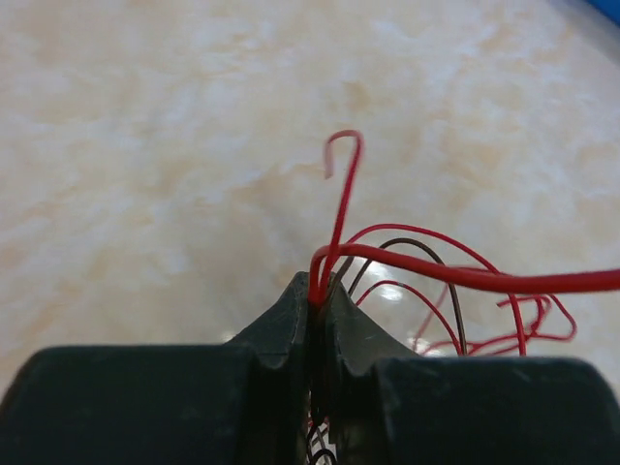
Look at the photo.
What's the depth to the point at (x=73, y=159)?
189 millimetres.
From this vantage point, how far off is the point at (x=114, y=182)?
190 millimetres.
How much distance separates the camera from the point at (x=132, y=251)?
184 millimetres.
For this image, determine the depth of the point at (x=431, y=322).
197 millimetres.
